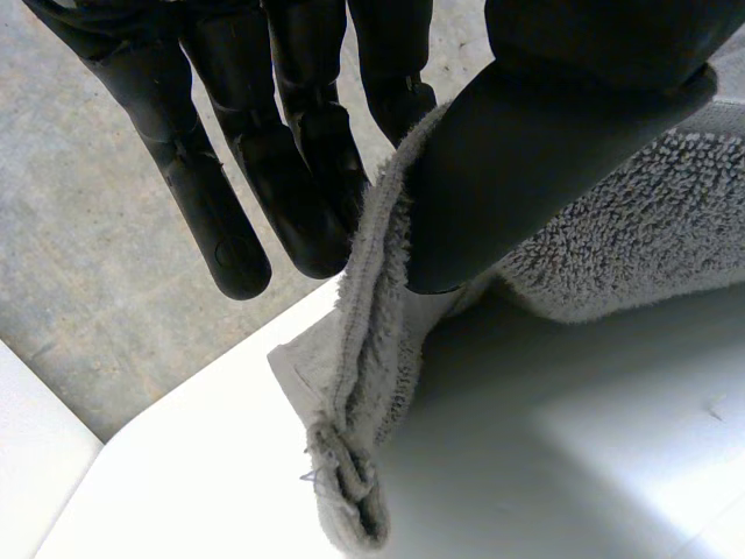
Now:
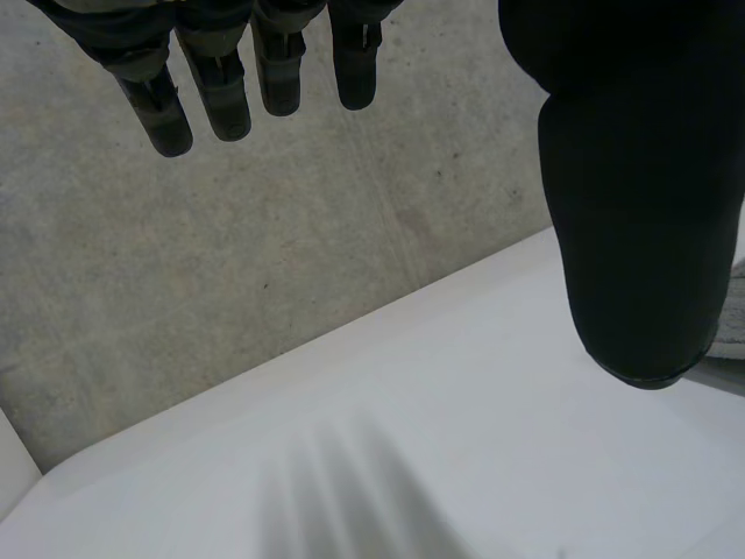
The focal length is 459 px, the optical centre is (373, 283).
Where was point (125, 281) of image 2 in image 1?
[138, 241]
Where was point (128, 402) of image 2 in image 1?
[170, 363]
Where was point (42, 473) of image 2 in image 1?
[103, 442]
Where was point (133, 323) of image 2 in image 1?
[156, 283]
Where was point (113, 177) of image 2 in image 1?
[101, 132]
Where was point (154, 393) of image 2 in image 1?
[193, 350]
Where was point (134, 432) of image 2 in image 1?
[182, 391]
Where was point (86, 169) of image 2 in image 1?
[71, 127]
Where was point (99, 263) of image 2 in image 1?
[108, 227]
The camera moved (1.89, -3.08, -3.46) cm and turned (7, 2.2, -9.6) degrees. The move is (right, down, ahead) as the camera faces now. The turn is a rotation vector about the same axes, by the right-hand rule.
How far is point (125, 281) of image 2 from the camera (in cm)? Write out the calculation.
Match in image 1: (138, 241)
Lens distortion: small
Without the rotation = (138, 241) rotated by (-7, -2.2, 9.6) degrees = (123, 256)
Disparity in y = 256 - 281 = -25 px
Pixels from centre = 256 - 283 = -27 px
Depth = (focal length × move down - pixels from centre × move ahead) / disparity = (459 × (-3.08) - (-27) × (-3.46)) / (-25) = (-1413.72 - 93.42) / (-25) = -1507.14 / (-25) = 60.3 cm
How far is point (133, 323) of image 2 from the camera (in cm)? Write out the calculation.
Match in image 1: (156, 283)
Lens distortion: small
Without the rotation = (156, 283) rotated by (-7, -2.2, 9.6) degrees = (132, 301)
Disparity in y = 301 - 323 = -22 px
Pixels from centre = 301 - 283 = 18 px
Depth = (focal length × move down - pixels from centre × move ahead) / disparity = (459 × (-3.08) - 18 × (-3.46)) / (-22) = (-1413.72 - (-62.28)) / (-22) = -1351.44 / (-22) = 61.4 cm
